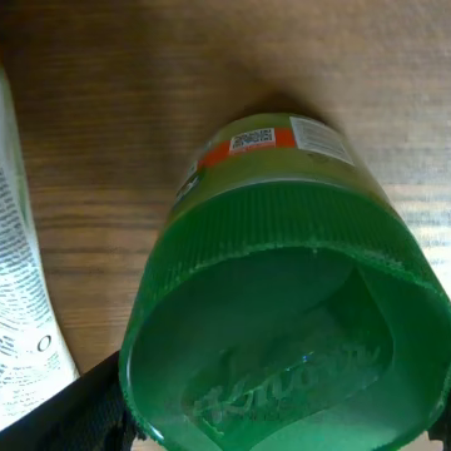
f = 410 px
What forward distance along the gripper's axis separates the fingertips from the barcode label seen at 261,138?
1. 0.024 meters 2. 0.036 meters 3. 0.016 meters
2.
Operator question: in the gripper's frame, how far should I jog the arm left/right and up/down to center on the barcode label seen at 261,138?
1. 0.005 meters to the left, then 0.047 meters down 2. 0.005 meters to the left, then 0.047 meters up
2.
